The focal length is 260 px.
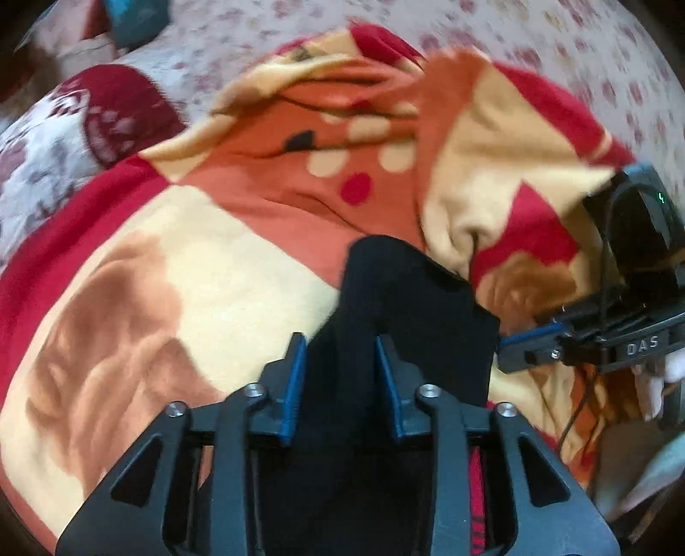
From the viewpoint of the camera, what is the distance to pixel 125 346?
0.377ft

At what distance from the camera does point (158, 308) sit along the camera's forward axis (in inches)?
5.23

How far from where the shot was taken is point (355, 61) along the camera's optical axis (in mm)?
175

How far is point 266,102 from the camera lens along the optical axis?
203 millimetres

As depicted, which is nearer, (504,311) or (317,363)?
(317,363)

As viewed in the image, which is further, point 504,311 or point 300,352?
point 504,311

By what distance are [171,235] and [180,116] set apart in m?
0.27

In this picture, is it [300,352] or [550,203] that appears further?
[550,203]

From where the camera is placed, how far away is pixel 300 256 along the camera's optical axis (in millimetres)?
180

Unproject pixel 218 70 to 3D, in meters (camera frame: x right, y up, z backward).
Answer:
(-0.188, 0.327, -0.282)

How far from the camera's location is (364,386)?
10.8 cm

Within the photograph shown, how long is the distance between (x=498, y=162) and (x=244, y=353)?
0.22 m

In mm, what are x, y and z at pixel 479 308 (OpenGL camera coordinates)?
(99, -20, -166)

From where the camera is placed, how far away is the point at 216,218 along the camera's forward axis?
0.582ft

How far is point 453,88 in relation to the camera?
0.487 feet

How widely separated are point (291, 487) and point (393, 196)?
0.21m

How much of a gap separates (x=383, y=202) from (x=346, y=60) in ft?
0.46

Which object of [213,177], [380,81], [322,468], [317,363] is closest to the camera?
[322,468]

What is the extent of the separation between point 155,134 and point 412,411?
1.333 feet

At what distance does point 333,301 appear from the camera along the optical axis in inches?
6.48

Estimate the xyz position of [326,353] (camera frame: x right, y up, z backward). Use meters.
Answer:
(-0.006, -0.036, -0.125)

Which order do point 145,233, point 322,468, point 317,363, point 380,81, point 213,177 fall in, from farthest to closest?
point 213,177 → point 380,81 → point 145,233 → point 317,363 → point 322,468

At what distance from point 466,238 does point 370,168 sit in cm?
9.9
